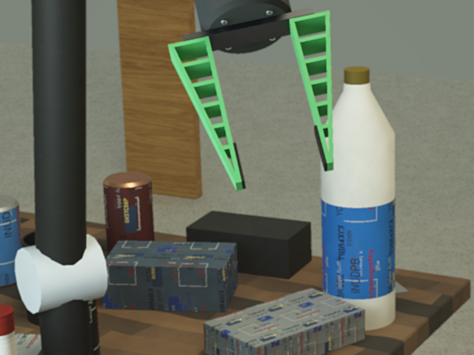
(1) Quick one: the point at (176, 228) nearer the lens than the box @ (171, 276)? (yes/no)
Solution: No
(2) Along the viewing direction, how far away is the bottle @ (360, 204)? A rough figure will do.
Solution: 1.6 m
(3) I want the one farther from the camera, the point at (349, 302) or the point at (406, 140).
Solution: The point at (406, 140)
